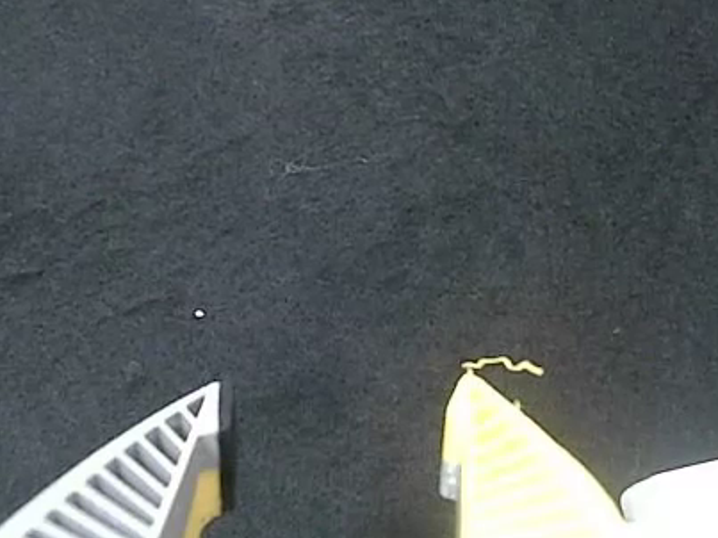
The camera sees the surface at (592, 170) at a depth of 23.2 cm.
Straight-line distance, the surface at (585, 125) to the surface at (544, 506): 16.0 cm.
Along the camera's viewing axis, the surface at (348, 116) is 23.1 cm out.
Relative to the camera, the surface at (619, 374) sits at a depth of 20.6 cm.
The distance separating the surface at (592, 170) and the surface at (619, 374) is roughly 5.9 cm.
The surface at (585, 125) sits 23.8 cm from the camera.
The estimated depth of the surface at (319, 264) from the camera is 21.0 cm.
